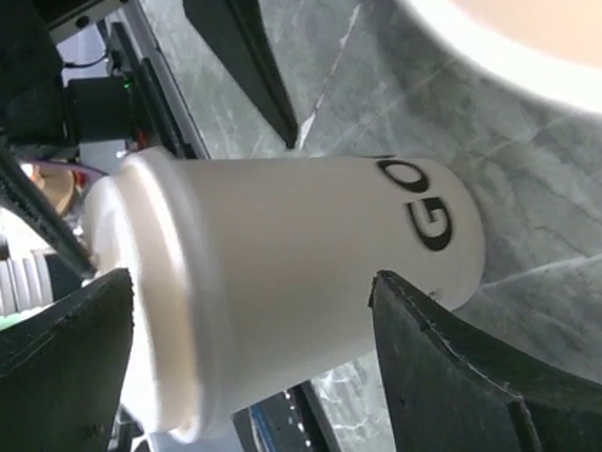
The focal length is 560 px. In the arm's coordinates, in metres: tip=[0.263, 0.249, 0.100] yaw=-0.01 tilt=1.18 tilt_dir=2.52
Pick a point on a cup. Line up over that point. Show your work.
Cup: at (252, 258)
Spot straight below the gripper: (319, 267)
Gap right in the image ≈ 0.004 m
Gap up in the image ≈ 0.009 m
Image right, in the arm's axes = (cos(yaw), sin(yaw)) = (cos(-0.01), sin(-0.01)) = (1.000, -0.010)
Image up, in the arm's axes = (-sin(yaw), cos(yaw)) = (0.010, 1.000)
Move = gap right × image right + gap up × image up = 0.004 × (1.000, -0.010) + 0.009 × (0.010, 1.000) = (0.004, 0.009) m
Goal = tip + move = (0.263, 0.249) + (0.004, 0.009) = (0.267, 0.258) m
Length of the move = √(0.004² + 0.009²) = 0.010 m
Lined up before moving (within 0.02 m)? 0.010 < 0.02, so yes
